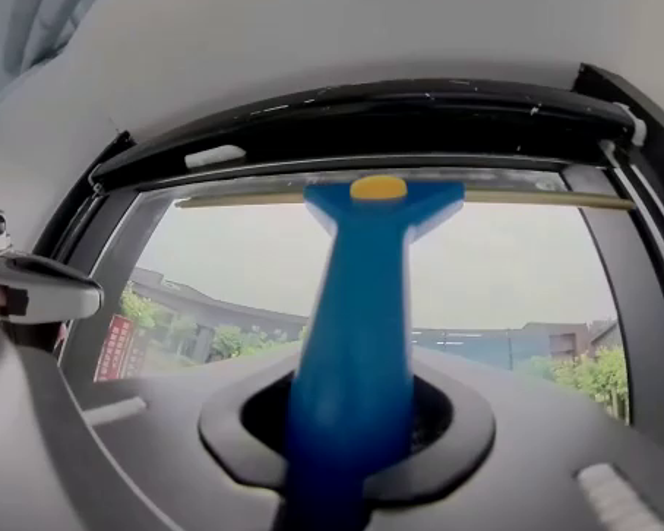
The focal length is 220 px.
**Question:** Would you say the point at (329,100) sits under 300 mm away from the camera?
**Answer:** Yes

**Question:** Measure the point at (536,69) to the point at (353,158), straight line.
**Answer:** 275 mm

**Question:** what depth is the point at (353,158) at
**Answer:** 162 mm

